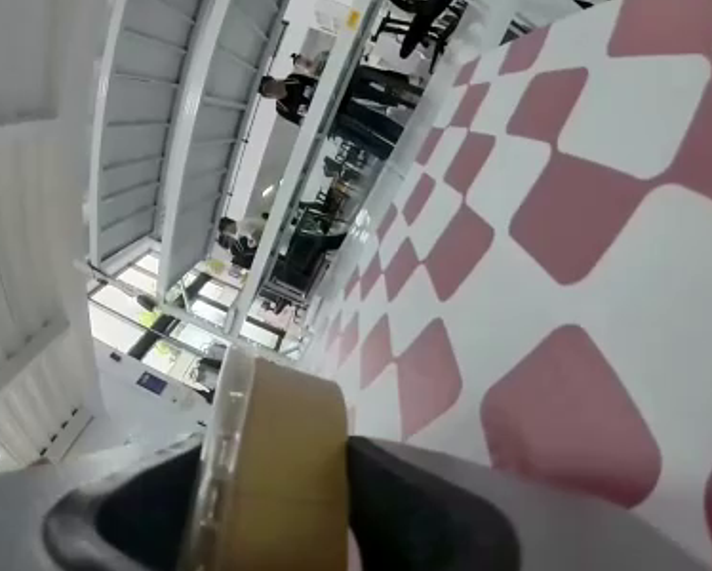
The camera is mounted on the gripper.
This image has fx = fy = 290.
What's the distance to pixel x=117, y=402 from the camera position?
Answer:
about 3.27 m
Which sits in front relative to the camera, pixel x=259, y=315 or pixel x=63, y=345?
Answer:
pixel x=63, y=345
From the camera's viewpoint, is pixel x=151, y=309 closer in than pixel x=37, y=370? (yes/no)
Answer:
yes
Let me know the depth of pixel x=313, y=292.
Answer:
about 2.09 m
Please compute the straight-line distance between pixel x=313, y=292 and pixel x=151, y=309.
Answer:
about 1.13 m
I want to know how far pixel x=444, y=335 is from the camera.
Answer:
about 0.23 m
